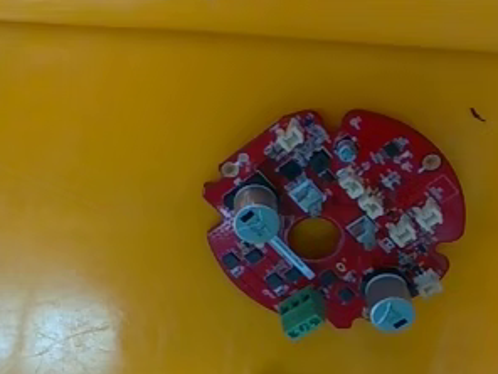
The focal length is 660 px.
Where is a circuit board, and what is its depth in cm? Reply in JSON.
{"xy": [384, 192], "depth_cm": 23.3}
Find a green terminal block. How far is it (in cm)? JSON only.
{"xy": [300, 314], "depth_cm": 25.1}
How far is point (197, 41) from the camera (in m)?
0.226
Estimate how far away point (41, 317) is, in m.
0.268
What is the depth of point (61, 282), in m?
0.262
